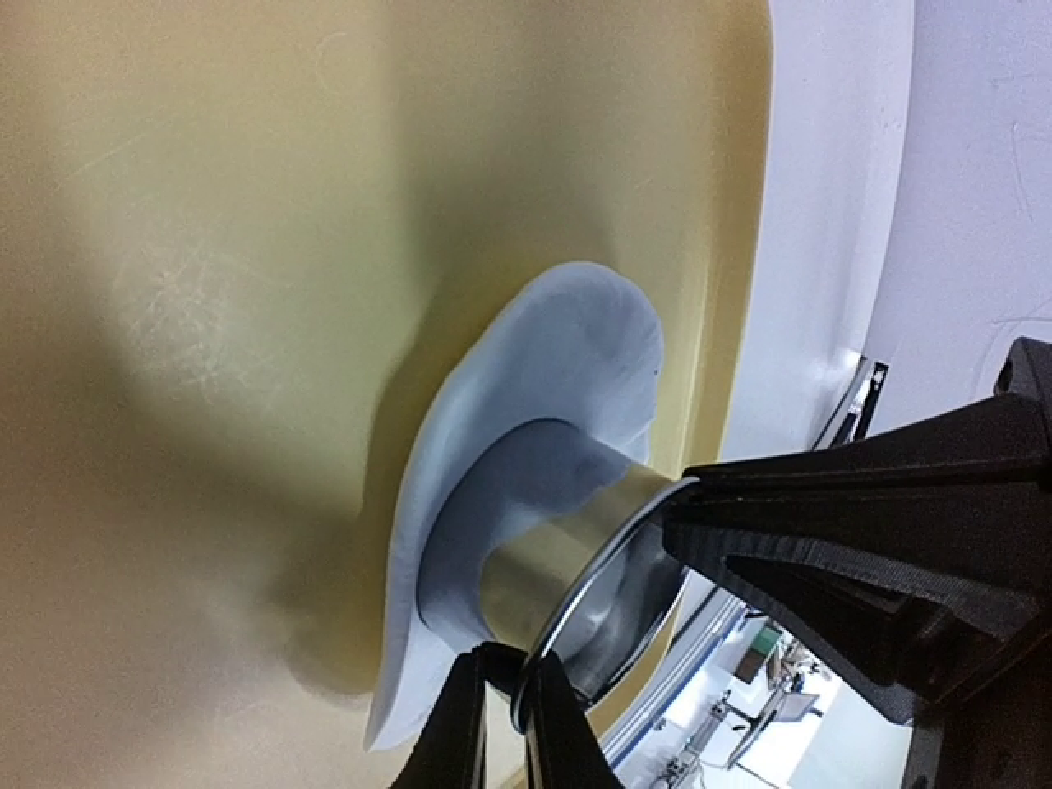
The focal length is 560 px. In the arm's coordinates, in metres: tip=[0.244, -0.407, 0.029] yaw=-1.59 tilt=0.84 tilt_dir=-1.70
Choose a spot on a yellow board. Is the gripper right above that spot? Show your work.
Yellow board: pixel (275, 206)
Where the gripper would land: (460, 627)
Gap right in the image ≈ -0.014 m
Gap up in the image ≈ 0.080 m
Image right, in the arm's axes = (cos(yaw), sin(yaw)) = (cos(-1.59), sin(-1.59)) = (-0.019, -1.000)
Image up, in the arm's axes = (-sin(yaw), cos(yaw)) = (1.000, -0.019)
Move = gap right · image right + gap up · image up = -0.014 · (-0.019, -1.000) + 0.080 · (1.000, -0.019) = (0.080, 0.012) m
New position = tip + move = (0.244, -0.407) + (0.080, 0.012) = (0.324, -0.395) m
Distance to move = √(0.080² + 0.012²) = 0.081 m
Lined up (within 0.02 m)? 0.081 ≥ 0.02, so no
